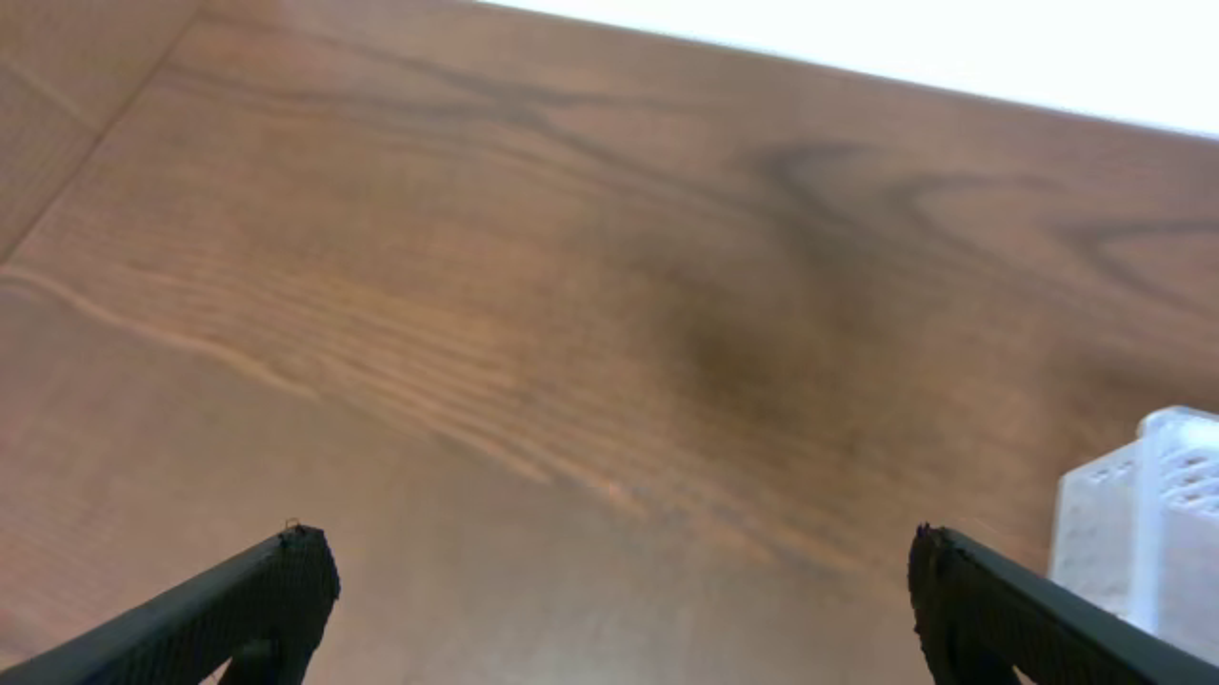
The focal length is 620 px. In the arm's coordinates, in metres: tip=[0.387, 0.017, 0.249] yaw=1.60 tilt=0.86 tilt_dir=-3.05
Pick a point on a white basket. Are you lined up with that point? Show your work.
White basket: pixel (1136, 522)
Spot straight below the gripper: (645, 592)
Offset right in the image ≈ 0.204 m
Offset up in the image ≈ 0.026 m
Image right, in the arm's axes = (cos(yaw), sin(yaw)) = (cos(1.60), sin(1.60)) = (-0.029, 1.000)
Image up, in the arm's axes = (-sin(yaw), cos(yaw)) = (-1.000, -0.029)
Move = offset right × image right + offset up × image up = 0.204 × (-0.029, 1.000) + 0.026 × (-1.000, -0.029) = (-0.032, 0.203) m
Target = tip + move = (0.387, 0.017) + (-0.032, 0.203) = (0.355, 0.220) m
Length of the move = √((-0.032)² + 0.203²) = 0.206 m
Lined up (within 0.02 m)? 0.206 ≥ 0.02, so no
